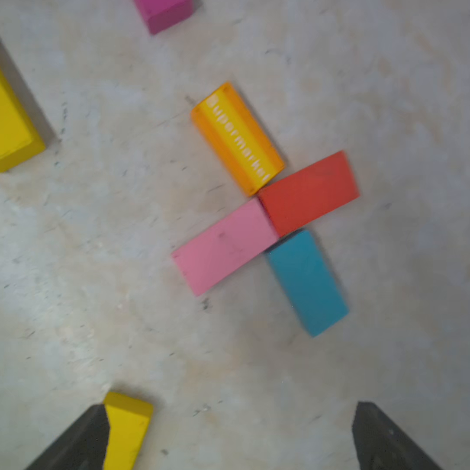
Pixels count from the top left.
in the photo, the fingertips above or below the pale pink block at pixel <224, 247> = below
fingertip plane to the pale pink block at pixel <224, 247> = 8.8 centimetres
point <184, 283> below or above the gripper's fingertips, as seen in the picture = above
